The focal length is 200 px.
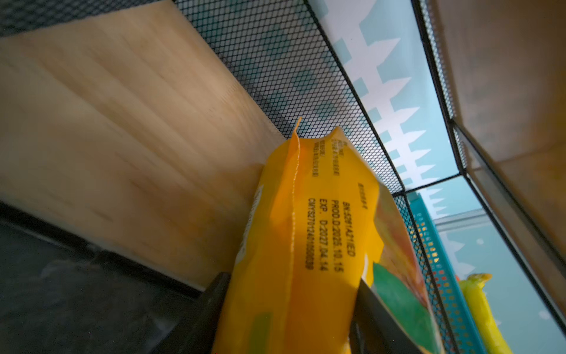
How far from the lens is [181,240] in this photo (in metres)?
0.098

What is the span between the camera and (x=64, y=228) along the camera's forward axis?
0.071 m

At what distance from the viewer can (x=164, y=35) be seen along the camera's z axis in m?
0.130

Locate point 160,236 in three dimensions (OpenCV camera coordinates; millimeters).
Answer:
(-59, 28, 92)

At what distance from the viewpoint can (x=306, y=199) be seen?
0.091 meters

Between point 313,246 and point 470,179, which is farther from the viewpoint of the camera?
point 470,179

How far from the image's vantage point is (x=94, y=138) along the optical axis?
0.083 metres

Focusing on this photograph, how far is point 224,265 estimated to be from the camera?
0.112 metres

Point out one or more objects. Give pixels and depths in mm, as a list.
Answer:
- yellow snack packet (306, 214): 86 mm

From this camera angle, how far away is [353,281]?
0.238 feet

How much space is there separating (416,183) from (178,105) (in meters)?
0.530

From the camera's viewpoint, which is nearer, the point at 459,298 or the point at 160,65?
the point at 160,65

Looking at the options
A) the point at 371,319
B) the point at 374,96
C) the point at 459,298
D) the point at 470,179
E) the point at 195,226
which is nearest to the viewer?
the point at 371,319

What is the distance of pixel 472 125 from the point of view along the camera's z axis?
148mm

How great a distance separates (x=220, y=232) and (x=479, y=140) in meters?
0.194

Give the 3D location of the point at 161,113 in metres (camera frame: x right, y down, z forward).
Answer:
(-0.070, -0.030, 0.110)

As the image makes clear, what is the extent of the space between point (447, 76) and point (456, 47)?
2.9 cm

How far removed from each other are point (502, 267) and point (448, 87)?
665 millimetres
